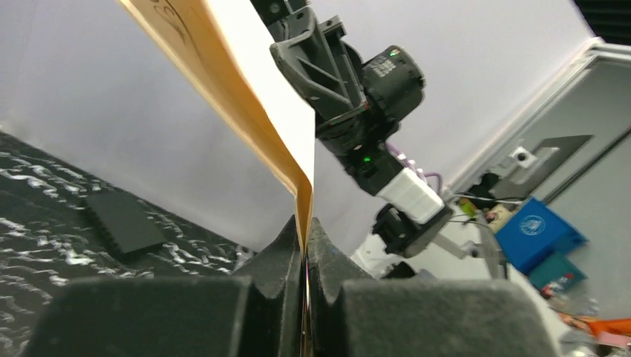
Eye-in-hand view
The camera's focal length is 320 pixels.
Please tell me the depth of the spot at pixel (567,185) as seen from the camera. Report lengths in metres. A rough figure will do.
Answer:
2.54 metres.
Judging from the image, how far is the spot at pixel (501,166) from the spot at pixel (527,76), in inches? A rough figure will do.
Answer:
9 inches.
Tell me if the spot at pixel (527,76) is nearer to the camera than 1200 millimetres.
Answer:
Yes.
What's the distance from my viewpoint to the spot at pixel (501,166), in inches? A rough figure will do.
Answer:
35 inches.
